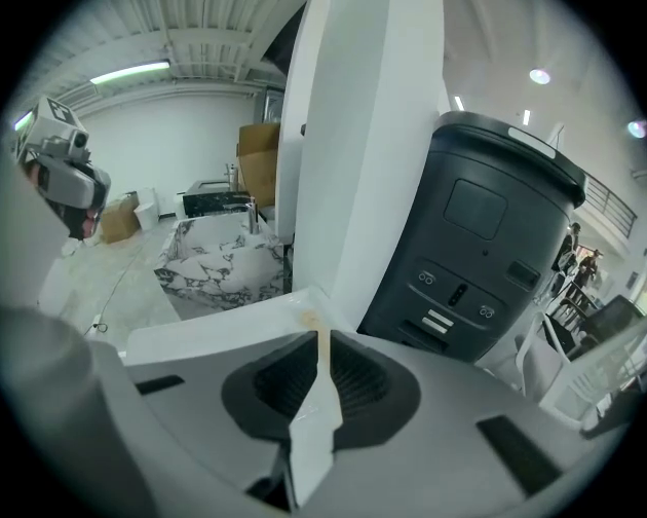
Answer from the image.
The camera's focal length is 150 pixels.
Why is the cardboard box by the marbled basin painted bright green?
It isn't green; the cardboard box is brown.

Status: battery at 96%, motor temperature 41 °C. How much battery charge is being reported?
96%

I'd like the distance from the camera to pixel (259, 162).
108.2 cm

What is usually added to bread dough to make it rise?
Yeast

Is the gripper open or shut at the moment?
I can't tell for sure, because the gripper's fingers aren't clearly visible in this view.

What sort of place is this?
A large indoor space with white walls

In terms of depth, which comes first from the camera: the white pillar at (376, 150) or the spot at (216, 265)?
the white pillar

